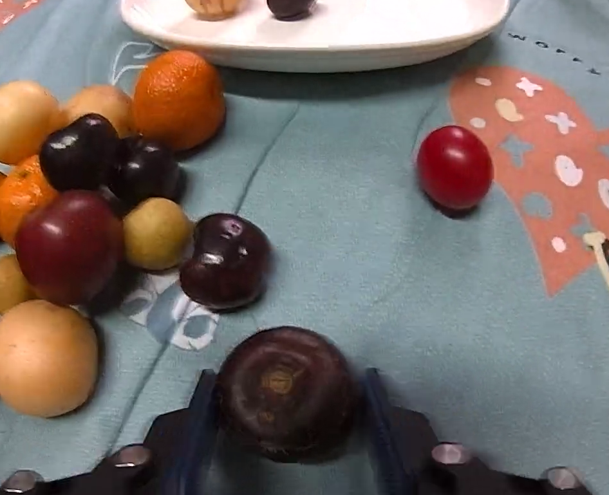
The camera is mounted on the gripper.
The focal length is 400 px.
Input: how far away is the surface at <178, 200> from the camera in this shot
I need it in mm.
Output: Roughly 158 millimetres.
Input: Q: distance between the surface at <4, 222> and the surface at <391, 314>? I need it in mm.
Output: It comes to 156 millimetres.
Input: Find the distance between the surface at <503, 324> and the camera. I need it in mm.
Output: About 129 millimetres.
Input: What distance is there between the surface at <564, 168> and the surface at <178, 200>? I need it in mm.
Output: About 179 millimetres, straight-line.
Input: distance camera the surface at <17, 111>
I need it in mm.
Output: I'd estimate 128 millimetres.
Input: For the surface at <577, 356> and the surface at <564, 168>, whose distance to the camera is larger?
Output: The surface at <564, 168>, it's more distant.
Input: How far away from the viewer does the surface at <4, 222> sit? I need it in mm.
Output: About 127 millimetres.
